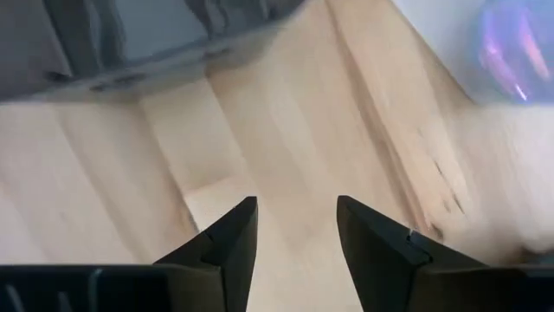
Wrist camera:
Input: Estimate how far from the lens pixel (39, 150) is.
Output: 163 millimetres from the camera.
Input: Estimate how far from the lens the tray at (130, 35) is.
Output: 162 millimetres from the camera.
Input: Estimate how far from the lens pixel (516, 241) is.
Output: 208 millimetres from the camera.
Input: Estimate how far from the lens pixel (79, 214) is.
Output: 168 millimetres from the camera.
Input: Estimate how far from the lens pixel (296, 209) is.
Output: 184 millimetres from the camera.
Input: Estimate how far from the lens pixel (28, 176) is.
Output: 163 millimetres from the camera.
